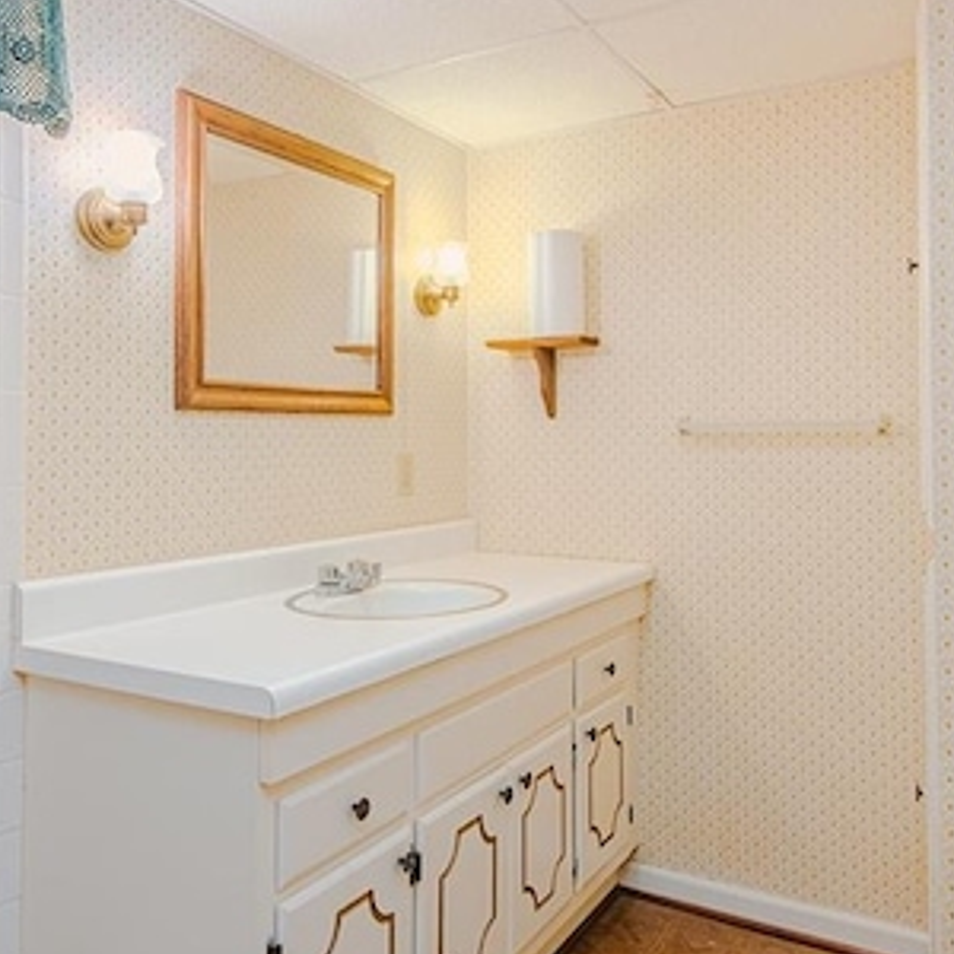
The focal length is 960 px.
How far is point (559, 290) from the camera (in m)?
2.648
